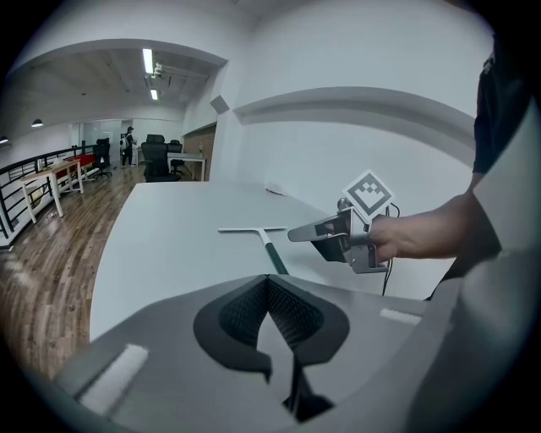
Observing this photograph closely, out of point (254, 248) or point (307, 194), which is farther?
point (307, 194)

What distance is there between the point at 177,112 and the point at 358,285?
6.775 m

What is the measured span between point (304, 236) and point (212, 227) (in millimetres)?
302

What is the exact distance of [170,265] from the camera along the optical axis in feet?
0.752

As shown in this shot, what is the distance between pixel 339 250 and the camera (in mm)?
220

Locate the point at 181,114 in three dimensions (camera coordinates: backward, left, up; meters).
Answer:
(-3.782, 3.578, 4.115)

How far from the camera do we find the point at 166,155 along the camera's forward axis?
177.3cm

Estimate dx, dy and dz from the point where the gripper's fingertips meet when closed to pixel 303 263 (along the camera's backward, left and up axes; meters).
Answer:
(-0.227, -0.089, -0.081)

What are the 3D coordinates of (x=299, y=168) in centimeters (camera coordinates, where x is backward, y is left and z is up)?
(-89.7, -22.6, 34.3)

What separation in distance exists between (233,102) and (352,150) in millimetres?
1384

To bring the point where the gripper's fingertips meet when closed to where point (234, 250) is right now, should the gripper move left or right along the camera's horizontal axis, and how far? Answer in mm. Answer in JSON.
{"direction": "left", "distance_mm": 100}

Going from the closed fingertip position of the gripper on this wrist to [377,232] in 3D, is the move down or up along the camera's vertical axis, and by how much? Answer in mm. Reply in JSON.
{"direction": "up", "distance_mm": 27}

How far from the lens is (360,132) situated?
555 mm

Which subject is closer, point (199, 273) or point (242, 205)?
point (199, 273)

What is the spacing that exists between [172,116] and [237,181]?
5.424 metres

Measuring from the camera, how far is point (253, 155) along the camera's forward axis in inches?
49.60

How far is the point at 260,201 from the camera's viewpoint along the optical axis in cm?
71.6

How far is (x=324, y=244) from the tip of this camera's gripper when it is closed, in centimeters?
15.9

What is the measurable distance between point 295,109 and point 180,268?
3.875 ft

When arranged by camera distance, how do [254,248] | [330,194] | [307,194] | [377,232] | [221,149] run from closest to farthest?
[377,232] < [254,248] < [330,194] < [307,194] < [221,149]

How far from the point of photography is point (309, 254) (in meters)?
0.379

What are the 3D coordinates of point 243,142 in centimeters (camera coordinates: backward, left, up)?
(-135.4, 29.2, 84.7)

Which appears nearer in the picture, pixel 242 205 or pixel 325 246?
pixel 325 246

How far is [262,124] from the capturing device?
3.610ft

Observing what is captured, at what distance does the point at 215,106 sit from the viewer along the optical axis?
4.146 feet

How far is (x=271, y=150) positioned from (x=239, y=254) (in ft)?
3.336

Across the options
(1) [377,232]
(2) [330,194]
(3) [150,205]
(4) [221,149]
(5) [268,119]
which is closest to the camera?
(1) [377,232]
